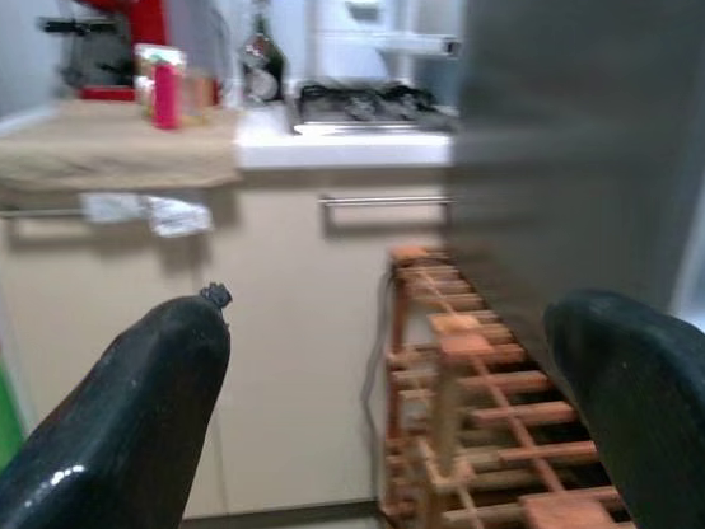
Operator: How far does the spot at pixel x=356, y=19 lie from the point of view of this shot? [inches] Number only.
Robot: 35.6
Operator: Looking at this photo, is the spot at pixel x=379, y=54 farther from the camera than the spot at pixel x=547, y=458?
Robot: yes
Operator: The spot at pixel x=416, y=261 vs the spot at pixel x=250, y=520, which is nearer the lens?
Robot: spot at pixel x=416, y=261
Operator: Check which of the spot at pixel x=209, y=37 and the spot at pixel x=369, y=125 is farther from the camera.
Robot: spot at pixel x=209, y=37
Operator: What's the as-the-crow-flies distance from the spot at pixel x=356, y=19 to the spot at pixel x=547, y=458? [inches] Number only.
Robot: 30.7
